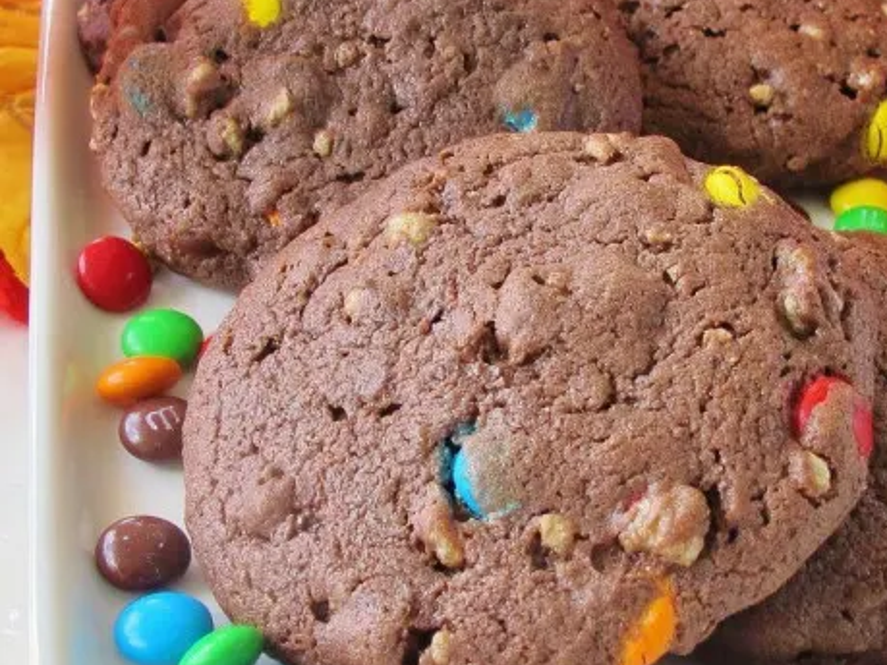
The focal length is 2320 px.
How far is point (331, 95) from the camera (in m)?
0.360
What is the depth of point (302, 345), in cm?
31.9
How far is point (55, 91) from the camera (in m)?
0.388
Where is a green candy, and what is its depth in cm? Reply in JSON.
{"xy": [217, 660], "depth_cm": 30.0}
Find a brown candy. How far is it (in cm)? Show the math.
Location: (142, 553)
Edges: (93, 557), (188, 549)
Apparent size = sqrt((188 - 93)^2 + (557 - 549)^2) = 95 px
Real size ≈ 1.3 cm
Depth = focal length * real size / apparent size = 2320 * 1.3 / 95 = 31.7 cm
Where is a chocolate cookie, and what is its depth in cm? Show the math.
Location: (526, 424)
Edges: (190, 534), (862, 308)
Apparent size = sqrt((862 - 190)^2 + (534 - 308)^2) = 709 px
Real size ≈ 9.3 cm
Depth = focal length * real size / apparent size = 2320 * 9.3 / 709 = 30.4 cm
